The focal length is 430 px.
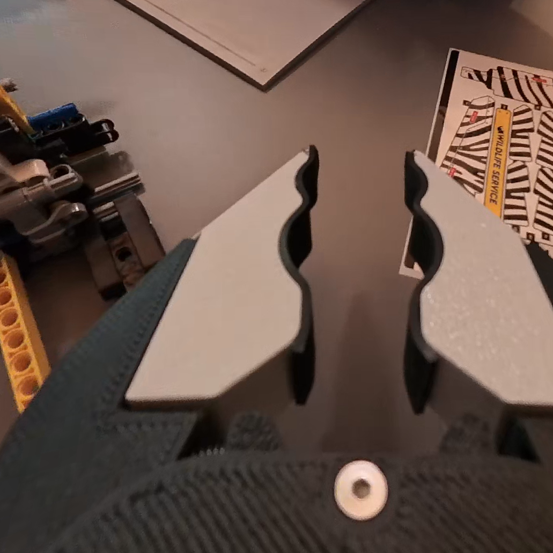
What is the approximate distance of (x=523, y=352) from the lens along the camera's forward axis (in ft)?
0.22

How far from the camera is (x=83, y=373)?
0.257 feet

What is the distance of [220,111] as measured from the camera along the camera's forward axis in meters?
0.22

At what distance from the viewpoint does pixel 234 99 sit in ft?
0.72

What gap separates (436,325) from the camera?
0.242 feet

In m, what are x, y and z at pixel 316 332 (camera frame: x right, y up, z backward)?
(0.017, -0.020, -0.175)

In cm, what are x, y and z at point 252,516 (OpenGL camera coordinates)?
(-0.2, -2.5, -5.5)

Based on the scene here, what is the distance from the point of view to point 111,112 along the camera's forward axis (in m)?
0.22

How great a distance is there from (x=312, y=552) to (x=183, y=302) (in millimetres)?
47

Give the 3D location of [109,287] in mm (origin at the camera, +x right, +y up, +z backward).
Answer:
(-58, -1, -178)

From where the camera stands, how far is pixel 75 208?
175 mm

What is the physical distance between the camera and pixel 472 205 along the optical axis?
9.6 centimetres

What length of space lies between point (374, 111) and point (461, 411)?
176 mm

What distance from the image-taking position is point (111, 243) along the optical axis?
0.18 meters
